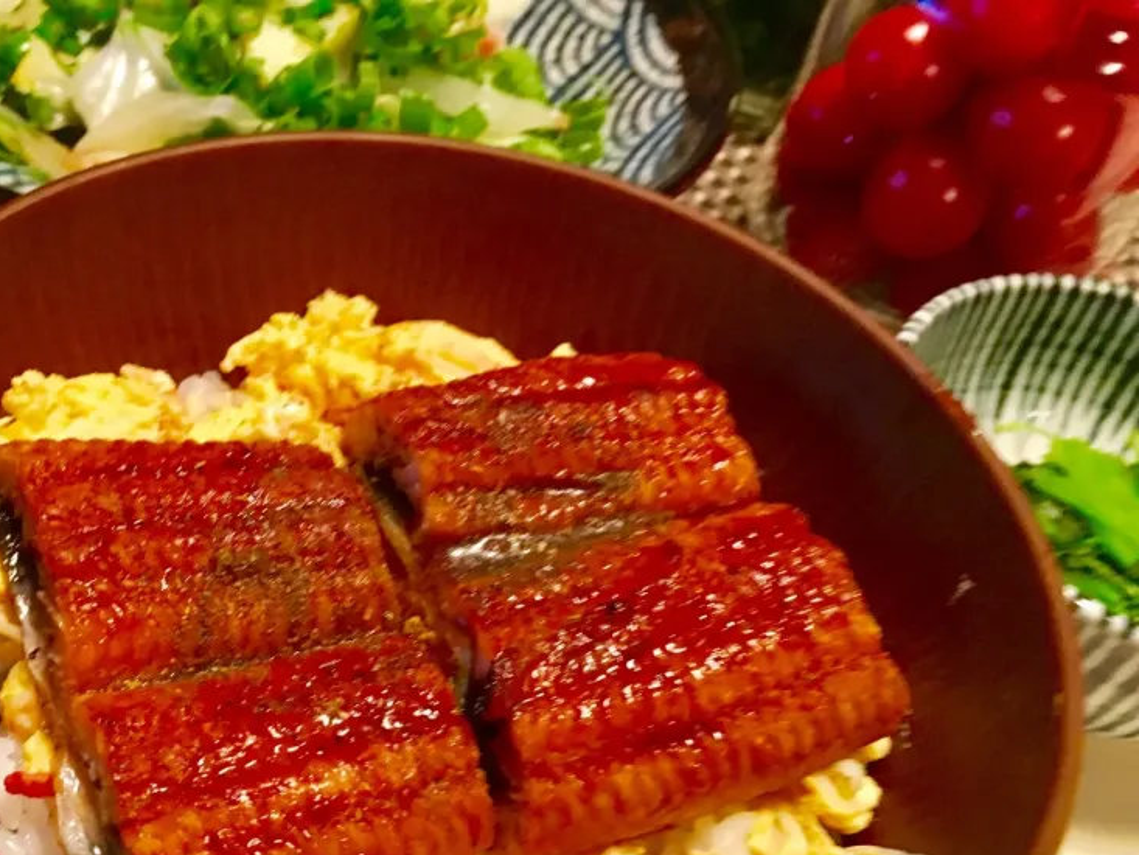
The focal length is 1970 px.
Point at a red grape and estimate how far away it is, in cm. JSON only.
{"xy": [1041, 131], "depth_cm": 36.3}
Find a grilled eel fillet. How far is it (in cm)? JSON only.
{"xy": [218, 698], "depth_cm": 26.3}
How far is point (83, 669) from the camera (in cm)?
26.6
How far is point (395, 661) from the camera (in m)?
0.272
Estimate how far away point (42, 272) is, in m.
0.306
